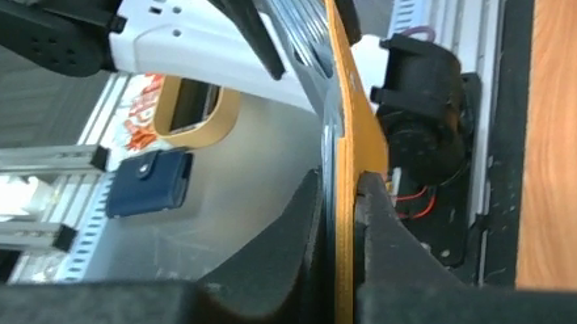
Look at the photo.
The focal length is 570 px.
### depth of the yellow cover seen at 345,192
11.6 cm

